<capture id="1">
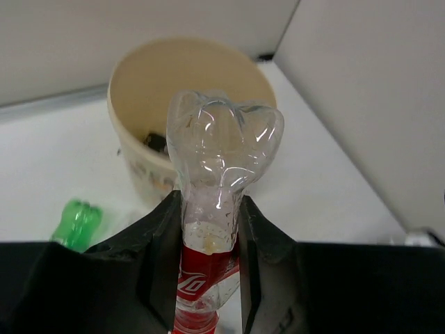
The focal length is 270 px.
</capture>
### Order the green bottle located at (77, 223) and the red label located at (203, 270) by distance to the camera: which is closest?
The red label is in front.

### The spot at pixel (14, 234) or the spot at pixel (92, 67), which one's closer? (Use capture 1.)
The spot at pixel (14, 234) is closer to the camera.

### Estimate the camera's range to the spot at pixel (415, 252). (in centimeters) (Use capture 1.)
Approximately 3.3 cm.

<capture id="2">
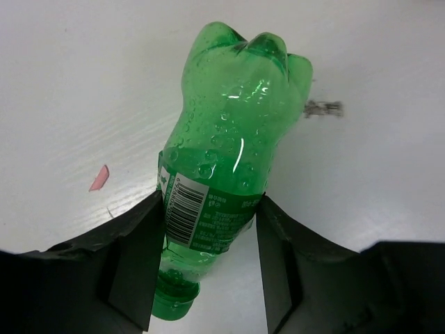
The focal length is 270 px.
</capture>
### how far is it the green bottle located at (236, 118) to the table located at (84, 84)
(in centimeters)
Close to 14.1 cm.

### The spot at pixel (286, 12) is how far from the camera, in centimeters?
Approximately 19.5 cm.

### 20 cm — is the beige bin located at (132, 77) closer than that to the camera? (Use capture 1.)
Nope.

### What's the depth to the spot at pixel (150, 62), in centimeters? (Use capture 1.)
That's 43.9 cm.

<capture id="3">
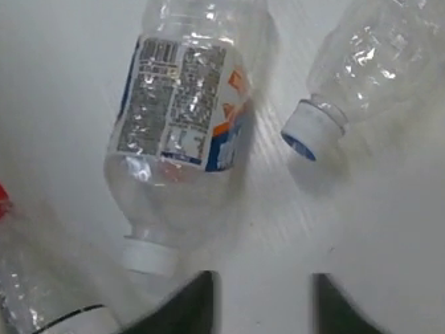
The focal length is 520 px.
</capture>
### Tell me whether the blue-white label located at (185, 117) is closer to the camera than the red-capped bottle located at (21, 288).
Yep.

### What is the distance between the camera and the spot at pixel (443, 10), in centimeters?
Roughly 34.2 cm.

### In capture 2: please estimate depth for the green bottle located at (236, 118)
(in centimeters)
11.5 cm from the camera.

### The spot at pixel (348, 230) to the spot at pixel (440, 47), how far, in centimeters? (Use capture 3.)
13.7 cm

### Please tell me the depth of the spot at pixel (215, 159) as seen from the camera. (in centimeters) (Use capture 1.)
The depth is 13.7 cm.

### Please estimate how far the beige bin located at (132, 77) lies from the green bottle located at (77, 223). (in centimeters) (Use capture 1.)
About 24.7 cm apart.

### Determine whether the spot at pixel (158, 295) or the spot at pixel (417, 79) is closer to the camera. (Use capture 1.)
The closer one is the spot at pixel (158, 295).

